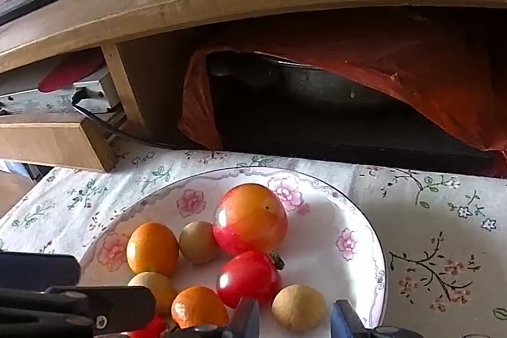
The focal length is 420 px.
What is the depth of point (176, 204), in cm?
27.4
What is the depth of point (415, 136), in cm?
36.3
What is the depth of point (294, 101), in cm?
39.6
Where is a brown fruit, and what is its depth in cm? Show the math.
Position in the image: (299, 307)
Endpoints: (299, 284), (299, 333)
Size in the image = 333 − 284 = 49 px
Physical size ≈ 2.5 cm
Depth = focal length × physical size / size in the image = 420 × 2.5 / 49 = 21.4 cm
